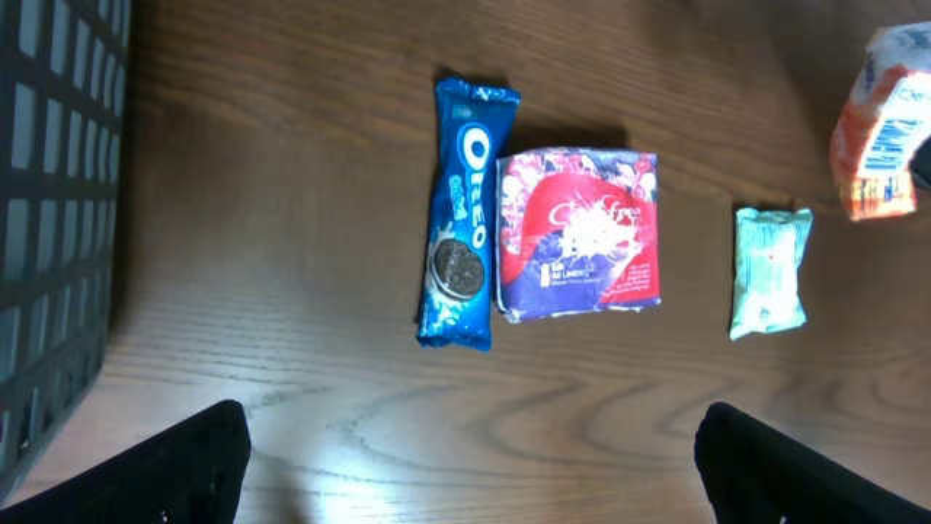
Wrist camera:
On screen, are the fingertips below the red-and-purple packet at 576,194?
Yes.

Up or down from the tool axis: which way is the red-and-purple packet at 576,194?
In the gripper's own frame, pointing straight at the red-and-purple packet at 576,194 requires the gripper to move down.

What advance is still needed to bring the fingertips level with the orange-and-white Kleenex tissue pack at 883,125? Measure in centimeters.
Around 13.4 centimeters forward.

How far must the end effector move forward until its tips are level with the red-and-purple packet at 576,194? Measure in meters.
0.254 meters ahead.

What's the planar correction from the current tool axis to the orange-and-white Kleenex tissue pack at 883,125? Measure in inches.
Move 7.0 inches to the right and 1.5 inches up.

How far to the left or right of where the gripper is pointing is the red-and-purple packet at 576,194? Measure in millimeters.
77 millimeters to the right, approximately.

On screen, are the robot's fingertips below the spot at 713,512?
No.

